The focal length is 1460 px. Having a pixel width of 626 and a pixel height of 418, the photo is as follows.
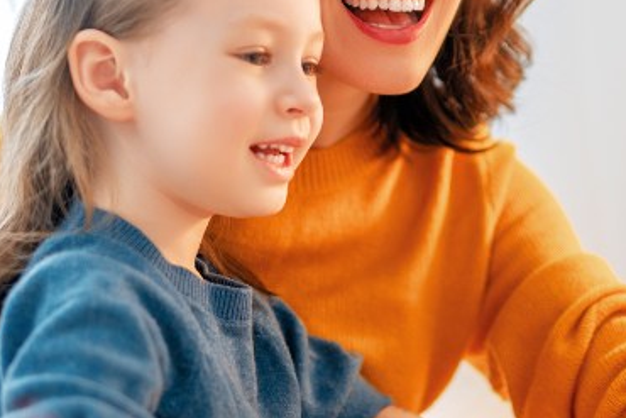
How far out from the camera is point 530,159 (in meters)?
2.04

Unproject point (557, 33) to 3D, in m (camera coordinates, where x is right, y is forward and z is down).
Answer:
(0.34, 1.99, -0.24)

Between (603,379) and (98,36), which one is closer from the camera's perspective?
(98,36)

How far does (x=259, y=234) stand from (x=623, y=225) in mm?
938

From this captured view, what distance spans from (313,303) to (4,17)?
1245 millimetres

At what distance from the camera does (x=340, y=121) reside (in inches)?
49.0

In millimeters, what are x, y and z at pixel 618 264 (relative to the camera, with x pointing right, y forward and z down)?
(419, 1998, 77)

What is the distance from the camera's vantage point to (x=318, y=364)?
1.03 meters

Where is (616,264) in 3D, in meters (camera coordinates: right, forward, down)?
(0.42, 2.00, 0.08)

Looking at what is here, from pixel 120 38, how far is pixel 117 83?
3cm

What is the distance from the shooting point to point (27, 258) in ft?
2.85

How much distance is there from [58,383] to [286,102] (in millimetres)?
215

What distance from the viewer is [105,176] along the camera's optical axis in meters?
0.86

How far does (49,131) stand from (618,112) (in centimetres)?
126

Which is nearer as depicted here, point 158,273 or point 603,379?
point 158,273

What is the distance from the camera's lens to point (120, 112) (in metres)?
0.84

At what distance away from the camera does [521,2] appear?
133cm

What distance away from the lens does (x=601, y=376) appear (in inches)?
44.4

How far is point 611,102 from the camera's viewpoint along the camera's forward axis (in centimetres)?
199

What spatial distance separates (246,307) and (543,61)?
3.83 feet

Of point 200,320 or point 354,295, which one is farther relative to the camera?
point 354,295
